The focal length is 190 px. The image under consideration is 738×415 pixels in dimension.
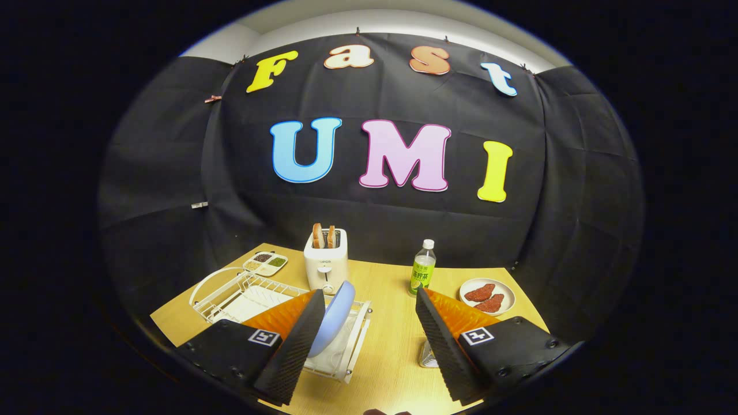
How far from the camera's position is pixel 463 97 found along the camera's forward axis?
1.867 ft

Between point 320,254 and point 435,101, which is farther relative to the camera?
point 435,101

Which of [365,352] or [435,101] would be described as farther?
[435,101]

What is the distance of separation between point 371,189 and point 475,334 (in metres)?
0.670

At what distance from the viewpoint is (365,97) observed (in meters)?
0.590

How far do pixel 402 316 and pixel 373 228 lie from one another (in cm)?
41.2

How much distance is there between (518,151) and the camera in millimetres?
624

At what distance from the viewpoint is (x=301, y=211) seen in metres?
0.754

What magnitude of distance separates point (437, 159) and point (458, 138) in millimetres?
139

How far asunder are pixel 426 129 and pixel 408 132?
0.240 feet

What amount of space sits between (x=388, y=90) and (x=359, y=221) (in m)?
0.622

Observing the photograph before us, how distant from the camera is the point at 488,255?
782mm

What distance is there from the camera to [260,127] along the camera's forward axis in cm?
63.7

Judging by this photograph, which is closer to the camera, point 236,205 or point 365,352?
point 365,352

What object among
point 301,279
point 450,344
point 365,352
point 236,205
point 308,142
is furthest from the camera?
point 236,205

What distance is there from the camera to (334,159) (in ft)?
2.210

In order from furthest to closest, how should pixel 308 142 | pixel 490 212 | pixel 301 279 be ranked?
pixel 490 212
pixel 308 142
pixel 301 279

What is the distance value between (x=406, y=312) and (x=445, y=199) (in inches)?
19.55

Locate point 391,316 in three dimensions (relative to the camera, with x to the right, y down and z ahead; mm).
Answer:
(47, 311, 437)

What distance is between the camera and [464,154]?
64.7cm

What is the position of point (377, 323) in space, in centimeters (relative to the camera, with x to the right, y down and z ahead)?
(0.8, 31.7, 41.2)

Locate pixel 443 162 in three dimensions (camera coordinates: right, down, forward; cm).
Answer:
(26.4, -23.2, 65.9)

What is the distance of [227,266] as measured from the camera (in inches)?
22.22
